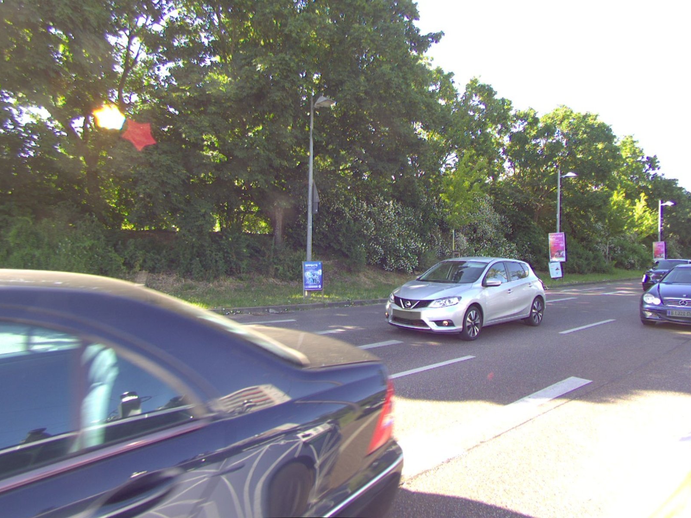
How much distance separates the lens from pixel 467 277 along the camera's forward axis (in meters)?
10.2

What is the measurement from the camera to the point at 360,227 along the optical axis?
67.6ft

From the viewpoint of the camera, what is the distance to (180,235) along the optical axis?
13.9m

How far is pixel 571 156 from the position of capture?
30.6m

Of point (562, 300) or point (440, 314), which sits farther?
point (562, 300)

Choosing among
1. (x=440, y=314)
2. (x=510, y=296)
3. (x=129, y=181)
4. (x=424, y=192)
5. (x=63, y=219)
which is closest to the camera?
(x=440, y=314)

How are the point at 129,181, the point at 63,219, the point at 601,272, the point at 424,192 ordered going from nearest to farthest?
the point at 129,181, the point at 63,219, the point at 424,192, the point at 601,272

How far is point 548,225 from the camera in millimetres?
35260

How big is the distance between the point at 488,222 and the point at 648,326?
58.9ft

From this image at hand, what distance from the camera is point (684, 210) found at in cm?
4989

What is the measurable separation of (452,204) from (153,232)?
14956 mm

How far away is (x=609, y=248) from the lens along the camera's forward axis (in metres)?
42.1

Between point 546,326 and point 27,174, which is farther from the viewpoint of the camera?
point 27,174

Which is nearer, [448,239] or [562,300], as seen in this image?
[562,300]

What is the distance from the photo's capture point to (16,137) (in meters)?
14.0

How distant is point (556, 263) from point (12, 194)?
26.3 m

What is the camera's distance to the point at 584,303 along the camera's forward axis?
563 inches

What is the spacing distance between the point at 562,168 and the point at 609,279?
737cm

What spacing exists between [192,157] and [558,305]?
12.0 metres

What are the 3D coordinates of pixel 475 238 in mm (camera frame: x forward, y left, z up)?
(27535, -8159, 1234)

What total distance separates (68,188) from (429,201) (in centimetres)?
1911

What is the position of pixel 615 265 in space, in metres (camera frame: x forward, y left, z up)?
(34.59, -20.77, -0.49)

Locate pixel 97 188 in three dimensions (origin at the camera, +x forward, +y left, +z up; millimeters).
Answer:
(16744, 10063, 2734)
